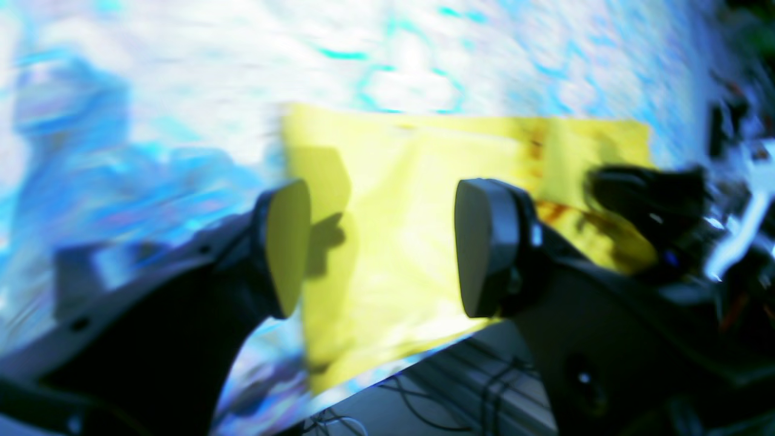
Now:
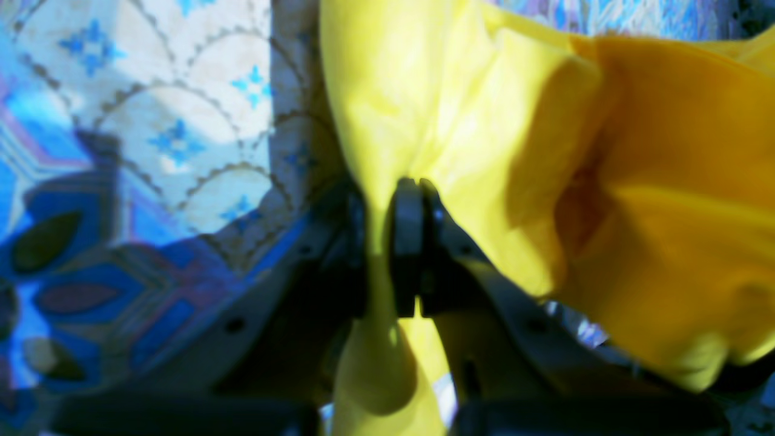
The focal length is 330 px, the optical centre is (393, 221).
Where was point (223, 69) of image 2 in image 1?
[250, 85]
